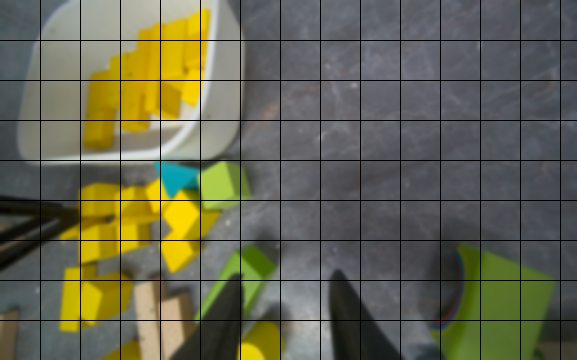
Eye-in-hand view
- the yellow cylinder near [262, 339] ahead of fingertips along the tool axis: 1.7 cm
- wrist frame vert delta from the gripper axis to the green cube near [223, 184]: up 0.9 cm
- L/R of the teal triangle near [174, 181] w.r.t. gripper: left
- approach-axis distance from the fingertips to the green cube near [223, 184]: 7.9 cm
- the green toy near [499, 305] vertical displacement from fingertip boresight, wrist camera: down 1.2 cm
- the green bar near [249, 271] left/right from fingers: left 2.5 cm
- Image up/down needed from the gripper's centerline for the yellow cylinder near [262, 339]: down
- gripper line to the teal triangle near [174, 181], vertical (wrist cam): up 0.2 cm
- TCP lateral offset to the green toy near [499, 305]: right 10.7 cm
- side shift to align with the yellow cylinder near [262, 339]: left 1.6 cm
